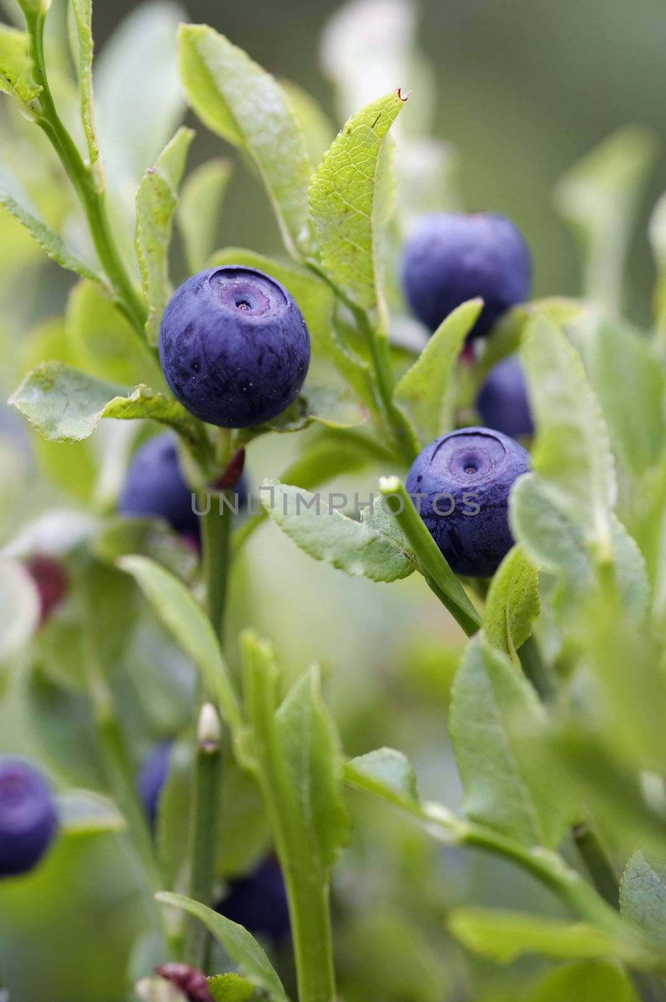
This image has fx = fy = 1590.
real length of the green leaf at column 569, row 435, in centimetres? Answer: 1.1 centimetres
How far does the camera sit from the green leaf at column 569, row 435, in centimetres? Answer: 7.1 centimetres
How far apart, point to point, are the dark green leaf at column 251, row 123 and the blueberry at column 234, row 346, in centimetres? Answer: 1.5 centimetres
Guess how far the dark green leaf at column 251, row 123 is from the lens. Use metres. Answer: 0.088 metres
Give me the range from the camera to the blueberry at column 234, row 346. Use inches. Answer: 3.2 inches
